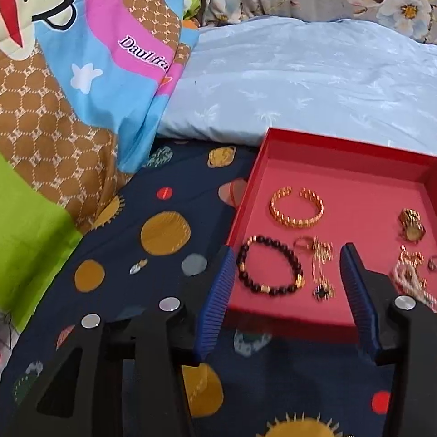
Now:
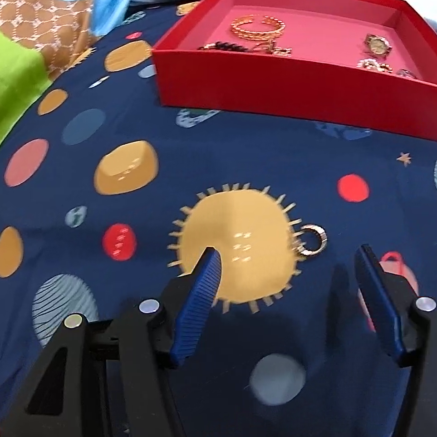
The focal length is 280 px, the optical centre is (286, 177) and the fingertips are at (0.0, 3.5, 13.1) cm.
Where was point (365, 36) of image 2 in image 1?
[400, 212]
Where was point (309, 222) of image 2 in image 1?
[349, 434]
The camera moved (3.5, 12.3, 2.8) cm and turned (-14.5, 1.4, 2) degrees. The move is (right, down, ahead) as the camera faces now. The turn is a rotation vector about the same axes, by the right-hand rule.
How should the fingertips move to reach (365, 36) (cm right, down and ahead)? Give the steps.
In image 1: (400, 212)
Lens distortion: too large to triangulate
Depth ≈ 27.7 cm
Right of the camera ≈ 9.0 cm
Down from the camera ≈ -15.8 cm
Offset = (right, down, depth) - fingertips = (9.0, -15.8, 27.7) - (0.0, 3.5, 13.1) = (9.0, -19.3, 14.6) cm
Is that point where the fingertips would close? no
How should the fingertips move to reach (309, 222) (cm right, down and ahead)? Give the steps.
In image 1: (349, 434)
Lens distortion: too large to triangulate
Depth ≈ 15.2 cm
Right of the camera = (x - centre x) * depth / focal length = (309 - 286) * 15.2 / 280 = 1.2 cm
Down from the camera = (y - centre y) * depth / focal length = (222 - 177) * 15.2 / 280 = 2.4 cm
Offset = (right, down, depth) - fingertips = (1.2, 2.4, 15.2) - (0.0, 3.5, 13.1) = (1.2, -1.1, 2.1) cm
Is that point where the fingertips would close? no
